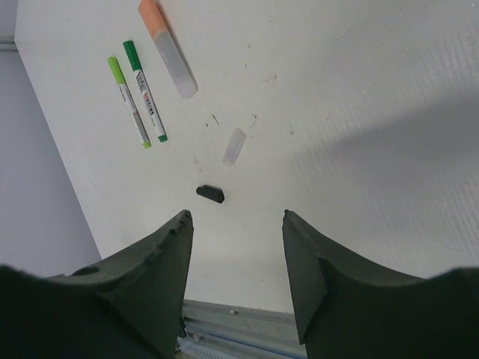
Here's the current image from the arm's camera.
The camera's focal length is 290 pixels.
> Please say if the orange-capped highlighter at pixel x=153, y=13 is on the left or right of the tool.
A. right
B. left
B
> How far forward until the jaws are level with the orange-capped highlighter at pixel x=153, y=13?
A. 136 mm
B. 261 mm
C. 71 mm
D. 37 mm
B
